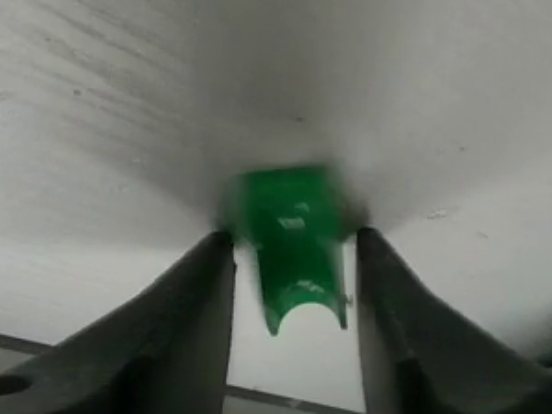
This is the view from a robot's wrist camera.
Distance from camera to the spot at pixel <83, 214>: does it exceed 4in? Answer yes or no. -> yes
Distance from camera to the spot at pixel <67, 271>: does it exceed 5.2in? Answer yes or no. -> yes
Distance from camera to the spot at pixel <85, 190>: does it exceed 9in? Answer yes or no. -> no
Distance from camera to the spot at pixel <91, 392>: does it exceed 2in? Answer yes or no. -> yes
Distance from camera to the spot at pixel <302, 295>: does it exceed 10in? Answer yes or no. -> no
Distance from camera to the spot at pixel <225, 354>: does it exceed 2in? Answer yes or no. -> yes
